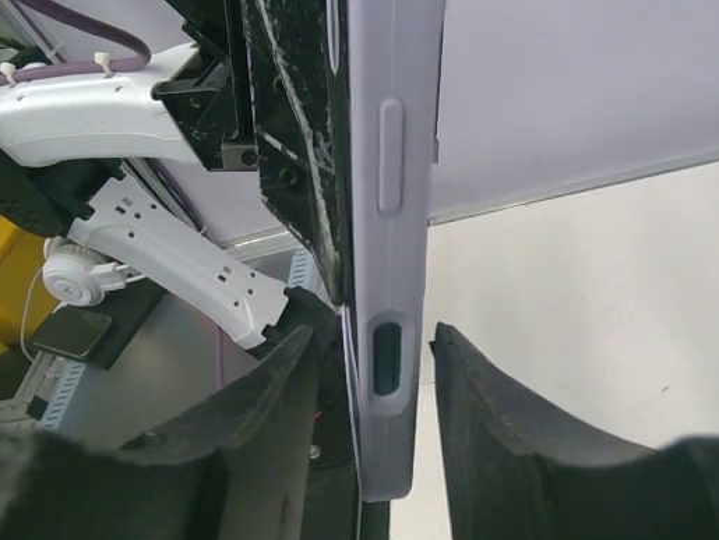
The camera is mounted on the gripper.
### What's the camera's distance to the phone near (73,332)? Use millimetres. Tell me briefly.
Roughly 866 millimetres from the viewpoint.

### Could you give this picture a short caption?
Gripper fingers around a pale lavender case

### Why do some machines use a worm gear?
It gives a large speed reduction and high torque in a compact space.

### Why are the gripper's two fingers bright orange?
They aren't; they're dark grey or black.

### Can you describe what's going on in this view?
Two dark gripper fingers sit on either side of a slim, pale lavender case seen edge-on. On the left are white and black robot arm parts with a purple cable, and a white round device and a dark flat device lie beyond them. The right side is mostly a plain pale surface.

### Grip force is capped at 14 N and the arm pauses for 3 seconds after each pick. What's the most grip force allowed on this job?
14 N

